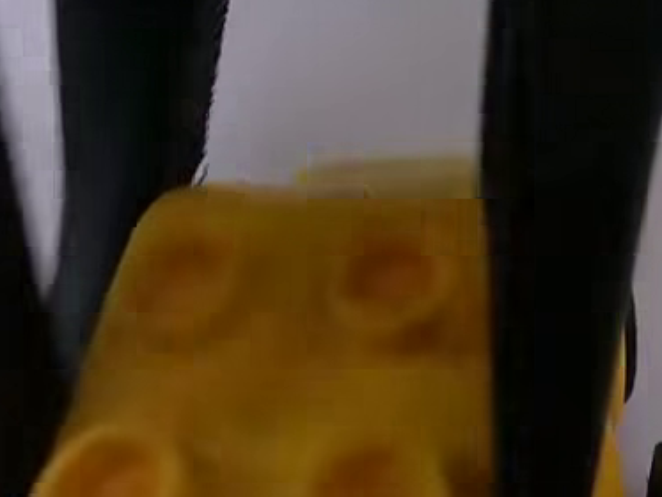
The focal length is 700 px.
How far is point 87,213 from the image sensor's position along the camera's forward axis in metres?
0.07

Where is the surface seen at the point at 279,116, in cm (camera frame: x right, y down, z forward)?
(-1.2, -3.1, 16.5)

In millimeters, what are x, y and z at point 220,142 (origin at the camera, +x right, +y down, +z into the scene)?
(-25, -24, 163)

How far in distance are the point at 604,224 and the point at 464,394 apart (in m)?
0.02

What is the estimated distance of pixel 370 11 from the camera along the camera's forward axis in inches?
7.24

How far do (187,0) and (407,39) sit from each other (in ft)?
0.34

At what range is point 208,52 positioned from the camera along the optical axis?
0.09 meters

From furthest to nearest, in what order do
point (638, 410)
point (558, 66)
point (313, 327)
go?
point (638, 410) → point (313, 327) → point (558, 66)

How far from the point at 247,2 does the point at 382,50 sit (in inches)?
1.82

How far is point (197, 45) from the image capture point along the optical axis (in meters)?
0.08

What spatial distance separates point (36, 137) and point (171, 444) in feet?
0.47

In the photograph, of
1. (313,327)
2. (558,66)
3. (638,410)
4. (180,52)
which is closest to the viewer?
(558,66)

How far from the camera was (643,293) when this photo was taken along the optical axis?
119mm

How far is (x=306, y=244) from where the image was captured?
2.45 inches

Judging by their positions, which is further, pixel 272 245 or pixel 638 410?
pixel 638 410

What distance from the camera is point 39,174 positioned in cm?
17.0

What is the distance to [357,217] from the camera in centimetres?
6.3

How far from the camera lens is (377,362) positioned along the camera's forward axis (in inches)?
2.18

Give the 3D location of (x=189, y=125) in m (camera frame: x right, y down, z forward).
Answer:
(-0.016, -0.014, 0.080)

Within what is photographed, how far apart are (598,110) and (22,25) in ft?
0.67

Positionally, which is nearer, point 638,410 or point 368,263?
point 368,263
